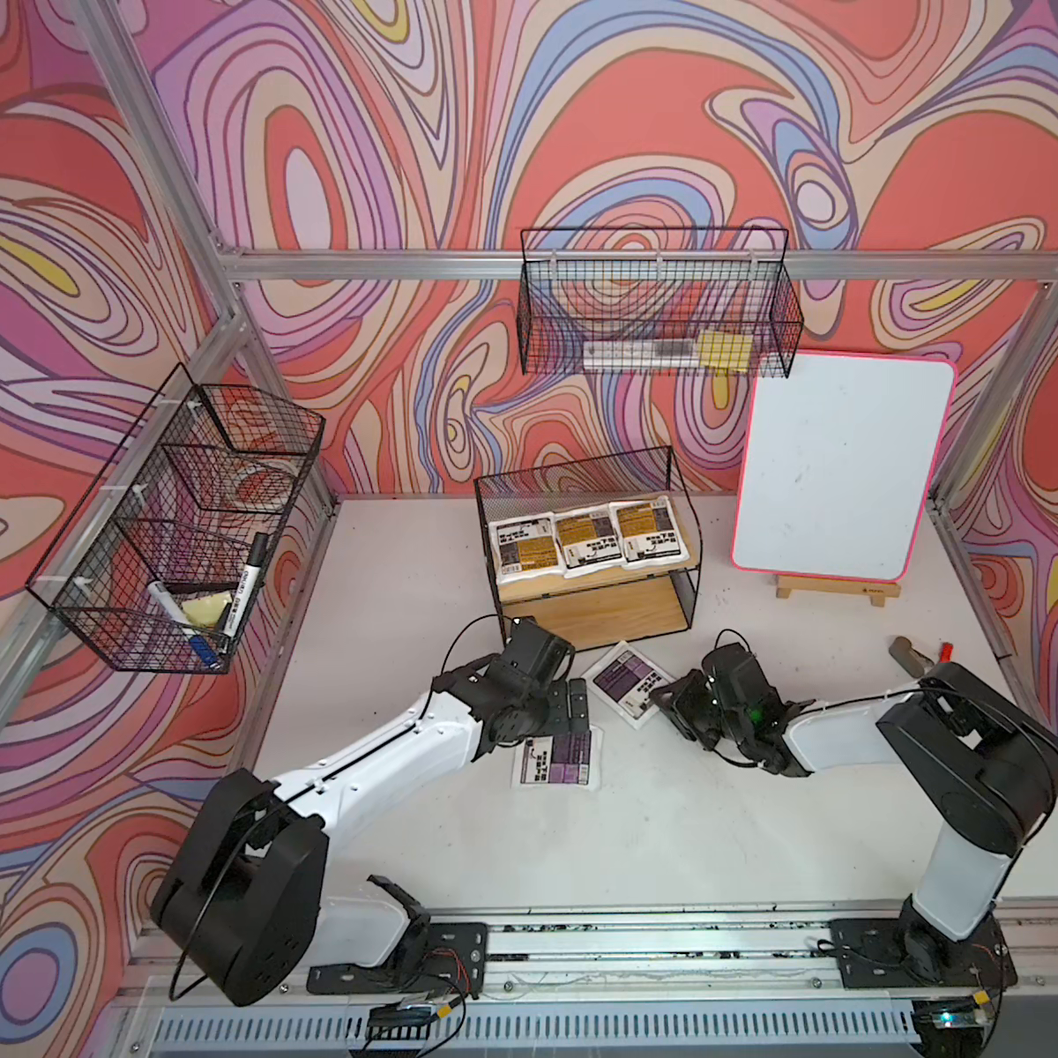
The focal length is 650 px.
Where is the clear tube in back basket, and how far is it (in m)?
(610, 353), 0.831 m
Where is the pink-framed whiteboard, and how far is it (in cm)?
(838, 478), 96.9 cm
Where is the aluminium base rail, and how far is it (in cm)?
(489, 984), 74.1 cm
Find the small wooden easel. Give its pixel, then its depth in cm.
(876, 592), 103.0 cm
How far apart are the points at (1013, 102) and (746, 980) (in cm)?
109.2
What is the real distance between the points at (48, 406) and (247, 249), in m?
0.380
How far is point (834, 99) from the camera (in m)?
0.792
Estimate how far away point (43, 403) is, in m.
0.642
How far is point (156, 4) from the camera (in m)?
0.707
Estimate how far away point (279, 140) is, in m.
0.807
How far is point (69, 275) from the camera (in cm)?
67.4
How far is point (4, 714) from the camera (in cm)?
56.3
